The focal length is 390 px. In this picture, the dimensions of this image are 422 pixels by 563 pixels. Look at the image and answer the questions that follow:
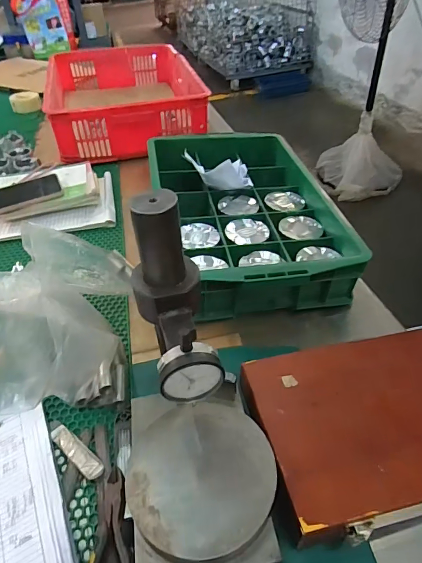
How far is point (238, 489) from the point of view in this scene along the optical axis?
361 mm

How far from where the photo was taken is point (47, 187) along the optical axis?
866mm

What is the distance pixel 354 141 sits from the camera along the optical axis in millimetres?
2184

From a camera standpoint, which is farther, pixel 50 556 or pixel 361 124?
pixel 361 124

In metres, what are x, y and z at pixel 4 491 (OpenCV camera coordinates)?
(-0.228, 0.232, 0.430)

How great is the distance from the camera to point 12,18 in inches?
77.07

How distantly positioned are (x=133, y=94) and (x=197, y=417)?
1412mm

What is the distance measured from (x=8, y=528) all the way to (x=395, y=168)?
2.254m

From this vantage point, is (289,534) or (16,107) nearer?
(289,534)

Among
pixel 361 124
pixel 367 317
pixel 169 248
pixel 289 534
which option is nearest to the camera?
pixel 169 248

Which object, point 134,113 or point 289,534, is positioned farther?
point 134,113

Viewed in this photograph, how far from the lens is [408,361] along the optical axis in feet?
1.677

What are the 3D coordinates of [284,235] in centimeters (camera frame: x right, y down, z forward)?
(13.5, -8.5, 71.0)

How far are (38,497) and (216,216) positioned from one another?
508mm

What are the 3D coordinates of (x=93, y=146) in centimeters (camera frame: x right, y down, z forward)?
(-31.0, -35.5, 101.9)

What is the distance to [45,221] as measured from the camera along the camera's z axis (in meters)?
0.836

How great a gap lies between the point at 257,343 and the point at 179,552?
0.320 metres

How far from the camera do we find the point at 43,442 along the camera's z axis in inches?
18.29

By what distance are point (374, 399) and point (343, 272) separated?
19.8cm

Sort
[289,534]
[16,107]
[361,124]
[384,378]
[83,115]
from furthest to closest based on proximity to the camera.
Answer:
[361,124]
[16,107]
[83,115]
[384,378]
[289,534]

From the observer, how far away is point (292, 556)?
38.6 cm

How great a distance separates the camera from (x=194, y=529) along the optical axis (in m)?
0.343

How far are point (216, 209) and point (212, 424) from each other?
44.7 cm
